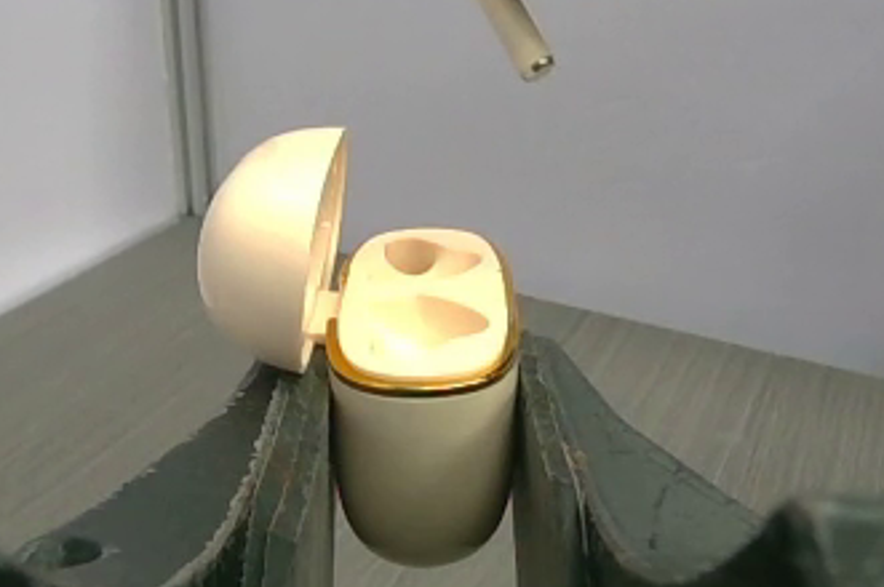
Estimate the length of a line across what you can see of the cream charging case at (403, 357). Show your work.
Physical span ≈ 5.4 cm
Edges: (260, 145), (504, 508)
Span in pixels = √((504 - 260)² + (508 - 145)²) = 437 px
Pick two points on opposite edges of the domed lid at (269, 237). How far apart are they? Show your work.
Physical span ≈ 2.7 cm
Edges: (259, 359), (278, 138)
Span in pixels = √((278 - 259)² + (359 - 138)²) = 222 px
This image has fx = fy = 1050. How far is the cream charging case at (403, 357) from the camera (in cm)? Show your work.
Depth = focal length × physical span / span in pixels = 1050 × 5.4 / 437 = 13.0 cm
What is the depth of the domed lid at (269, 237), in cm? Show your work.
Depth = focal length × physical span / span in pixels = 1050 × 2.7 / 222 = 12.8 cm
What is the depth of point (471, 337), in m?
0.125
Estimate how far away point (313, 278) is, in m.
0.125
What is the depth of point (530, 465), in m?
0.108
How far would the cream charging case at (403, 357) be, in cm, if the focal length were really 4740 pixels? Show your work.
Depth = focal length × physical span / span in pixels = 4740 × 5.4 / 437 = 58.6 cm
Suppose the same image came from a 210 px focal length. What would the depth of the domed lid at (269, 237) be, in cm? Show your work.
Depth = focal length × physical span / span in pixels = 210 × 2.7 / 222 = 2.6 cm
